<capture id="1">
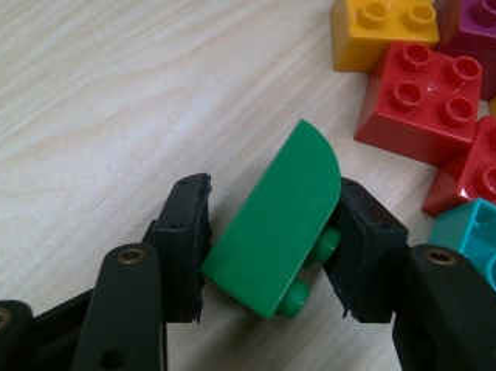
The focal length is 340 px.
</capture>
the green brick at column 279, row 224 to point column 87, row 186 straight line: 7.2 centimeters
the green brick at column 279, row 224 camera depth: 8.1 centimeters
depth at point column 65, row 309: 6.5 centimeters
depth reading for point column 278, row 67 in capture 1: 13.5 centimeters
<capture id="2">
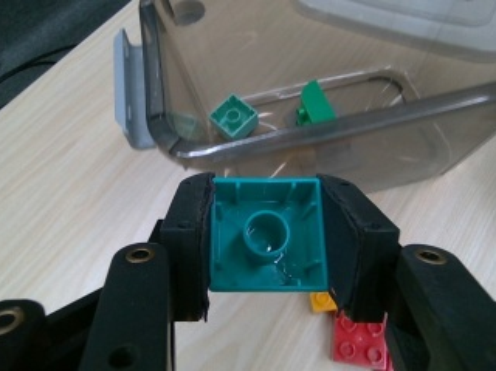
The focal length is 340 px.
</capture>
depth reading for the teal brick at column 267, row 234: 10.1 centimeters
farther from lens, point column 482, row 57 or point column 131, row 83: Point column 482, row 57
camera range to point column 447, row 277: 6.4 centimeters
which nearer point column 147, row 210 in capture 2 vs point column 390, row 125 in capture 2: Point column 390, row 125 in capture 2
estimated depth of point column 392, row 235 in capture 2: 7.4 centimeters
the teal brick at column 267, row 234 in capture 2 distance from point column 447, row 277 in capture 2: 4.9 centimeters
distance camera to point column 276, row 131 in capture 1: 12.6 centimeters
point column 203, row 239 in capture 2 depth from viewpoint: 8.1 centimeters
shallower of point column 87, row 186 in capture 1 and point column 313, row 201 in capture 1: Point column 313, row 201 in capture 1
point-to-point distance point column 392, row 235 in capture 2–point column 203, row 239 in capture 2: 4.3 centimeters
